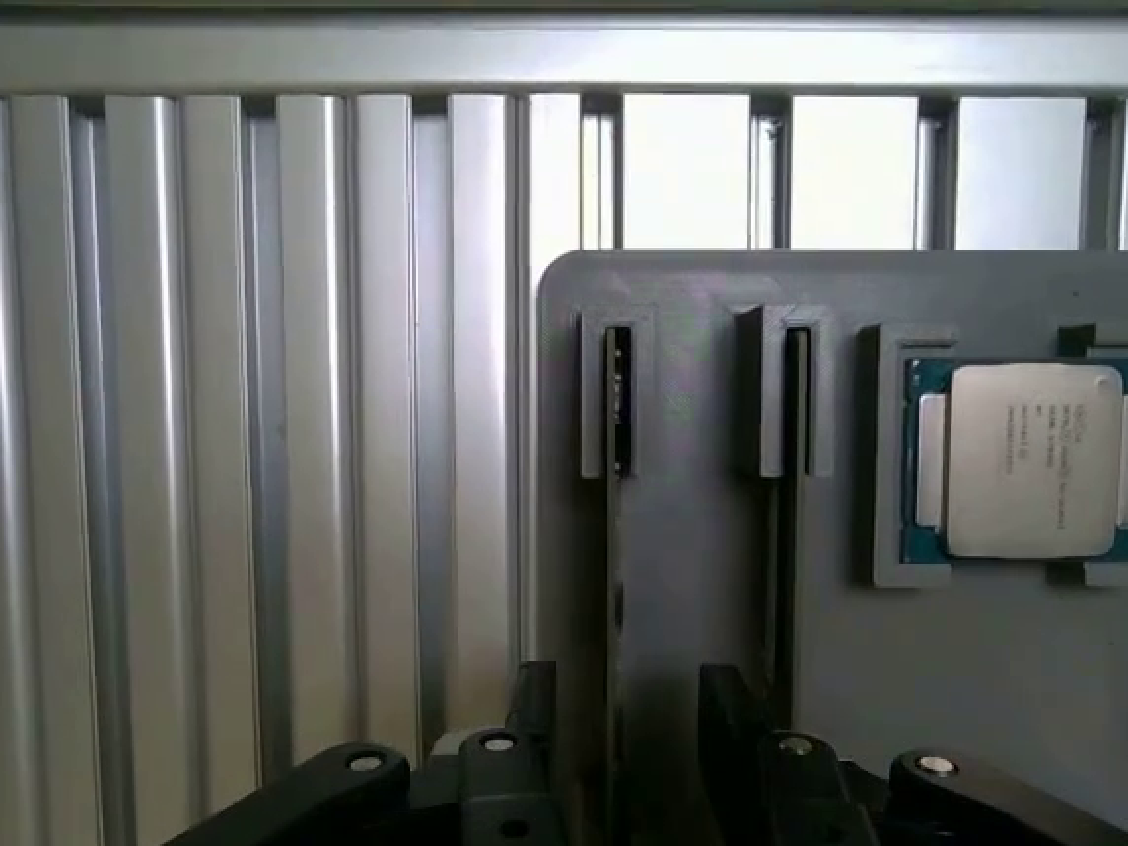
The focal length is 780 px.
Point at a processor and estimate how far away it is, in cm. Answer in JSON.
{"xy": [1034, 460], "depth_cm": 16.6}
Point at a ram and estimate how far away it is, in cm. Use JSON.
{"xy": [620, 407], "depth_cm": 16.3}
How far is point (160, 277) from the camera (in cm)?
18.5
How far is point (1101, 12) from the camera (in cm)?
18.2
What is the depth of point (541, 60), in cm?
18.1
